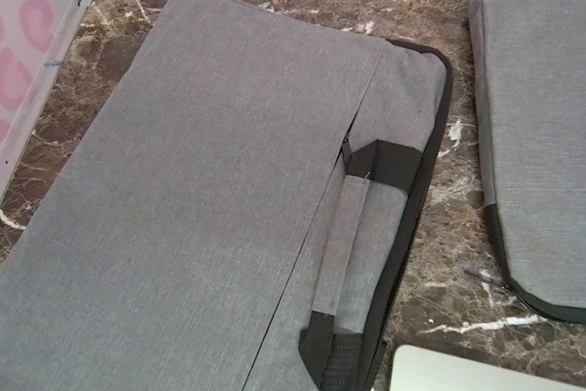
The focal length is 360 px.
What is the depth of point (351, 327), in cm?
25.8
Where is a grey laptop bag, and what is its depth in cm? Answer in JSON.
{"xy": [194, 287], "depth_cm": 27.9}
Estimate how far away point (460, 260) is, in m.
0.307
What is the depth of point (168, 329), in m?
0.271
